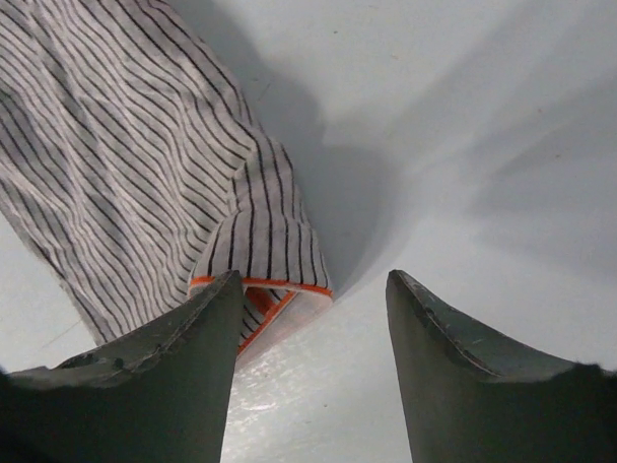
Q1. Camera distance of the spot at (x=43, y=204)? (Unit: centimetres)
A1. Around 25.5cm.

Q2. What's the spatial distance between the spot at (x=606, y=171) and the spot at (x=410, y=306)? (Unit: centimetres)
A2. The distance is about 8.4cm.

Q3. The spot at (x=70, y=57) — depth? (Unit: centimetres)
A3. 21.7cm from the camera.

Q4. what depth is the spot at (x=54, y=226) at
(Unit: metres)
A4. Around 0.255m.

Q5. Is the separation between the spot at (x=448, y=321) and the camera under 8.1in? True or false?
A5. true

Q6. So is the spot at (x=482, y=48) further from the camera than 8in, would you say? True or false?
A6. false

